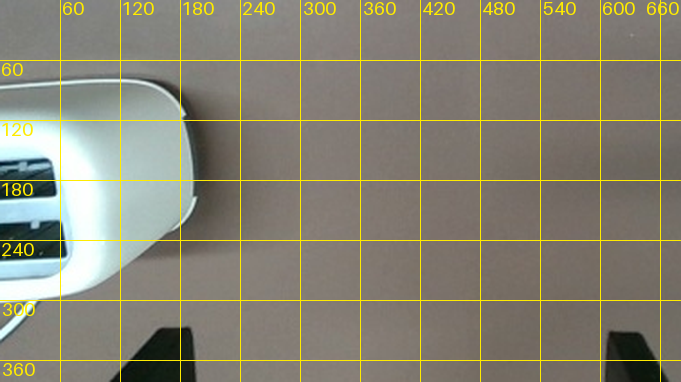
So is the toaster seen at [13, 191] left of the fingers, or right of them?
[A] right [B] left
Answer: B
